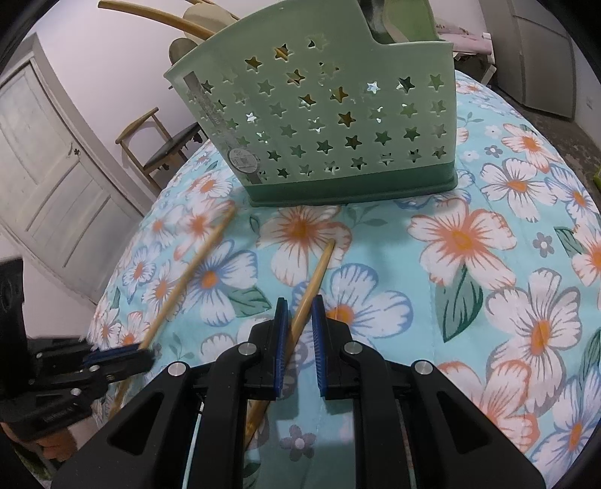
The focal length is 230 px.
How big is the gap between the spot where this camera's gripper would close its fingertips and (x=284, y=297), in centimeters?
1.2

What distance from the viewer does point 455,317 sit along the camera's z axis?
0.088m

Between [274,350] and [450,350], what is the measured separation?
7.8 centimetres

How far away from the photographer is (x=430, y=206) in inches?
5.12

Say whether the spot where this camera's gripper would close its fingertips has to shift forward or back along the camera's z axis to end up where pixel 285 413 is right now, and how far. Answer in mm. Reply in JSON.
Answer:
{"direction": "back", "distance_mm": 38}

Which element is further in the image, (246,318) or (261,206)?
(261,206)

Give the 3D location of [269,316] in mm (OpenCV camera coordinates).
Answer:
(-16, 38, 126)

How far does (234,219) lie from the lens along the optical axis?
0.190 metres

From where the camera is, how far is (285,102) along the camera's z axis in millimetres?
114

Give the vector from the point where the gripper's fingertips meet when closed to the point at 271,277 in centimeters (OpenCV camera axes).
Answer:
(-1.8, -1.9, 1.3)

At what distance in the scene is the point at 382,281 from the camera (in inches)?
4.53

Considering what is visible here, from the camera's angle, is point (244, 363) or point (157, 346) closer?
point (244, 363)

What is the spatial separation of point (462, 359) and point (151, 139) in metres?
1.834

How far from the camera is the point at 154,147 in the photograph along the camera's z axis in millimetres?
1300

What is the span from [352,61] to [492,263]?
127 millimetres

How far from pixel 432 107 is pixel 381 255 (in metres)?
0.092

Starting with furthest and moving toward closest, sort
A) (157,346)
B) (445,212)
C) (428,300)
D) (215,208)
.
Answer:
(215,208)
(157,346)
(445,212)
(428,300)

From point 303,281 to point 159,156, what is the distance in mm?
1403

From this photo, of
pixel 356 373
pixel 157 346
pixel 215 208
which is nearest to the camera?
pixel 356 373

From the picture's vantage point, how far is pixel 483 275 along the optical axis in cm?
9.1

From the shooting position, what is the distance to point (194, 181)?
0.294 meters

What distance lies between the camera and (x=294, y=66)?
0.092 metres

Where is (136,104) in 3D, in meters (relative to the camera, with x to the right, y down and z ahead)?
(-1.132, -1.017, 1.092)

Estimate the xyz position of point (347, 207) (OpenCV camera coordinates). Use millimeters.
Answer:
(34, -29, 156)

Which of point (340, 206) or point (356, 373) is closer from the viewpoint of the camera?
point (356, 373)

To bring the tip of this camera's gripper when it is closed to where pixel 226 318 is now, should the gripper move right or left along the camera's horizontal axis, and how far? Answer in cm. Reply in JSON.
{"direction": "left", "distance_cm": 4.6}

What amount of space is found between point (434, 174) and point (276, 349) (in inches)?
5.63
